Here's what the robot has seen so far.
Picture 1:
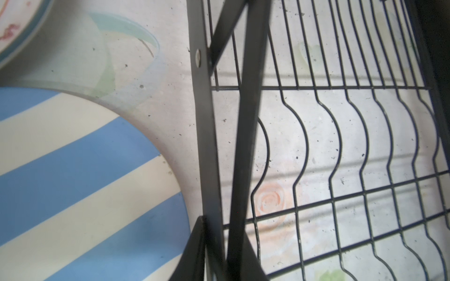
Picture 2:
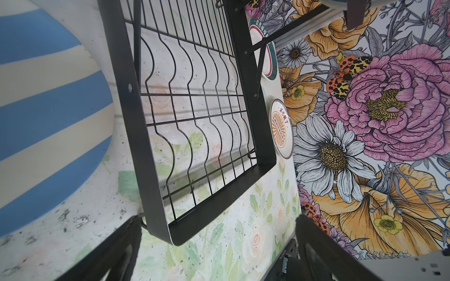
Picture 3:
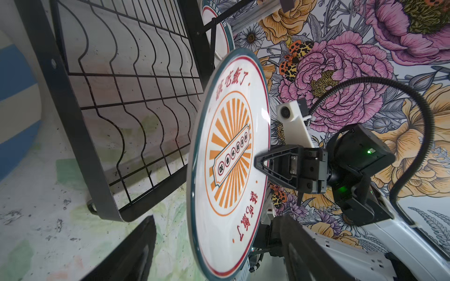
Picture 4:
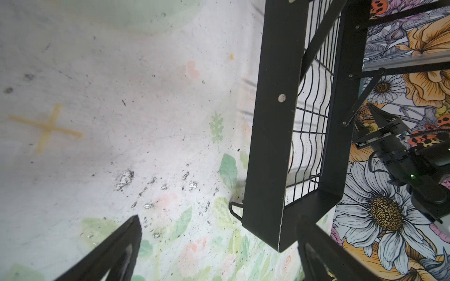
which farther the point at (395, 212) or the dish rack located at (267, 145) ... the point at (395, 212)
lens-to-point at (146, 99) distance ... 13.8 cm
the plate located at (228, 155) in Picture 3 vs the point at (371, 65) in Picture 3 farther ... the point at (371, 65) in Picture 3
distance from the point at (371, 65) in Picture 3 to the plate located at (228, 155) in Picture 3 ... 69.7 cm
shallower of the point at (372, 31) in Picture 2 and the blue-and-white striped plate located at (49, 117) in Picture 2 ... the blue-and-white striped plate located at (49, 117) in Picture 2
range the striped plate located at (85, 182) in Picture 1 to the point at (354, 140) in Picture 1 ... 23.7 cm
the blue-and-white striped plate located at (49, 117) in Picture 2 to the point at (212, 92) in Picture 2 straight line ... 24.4 cm
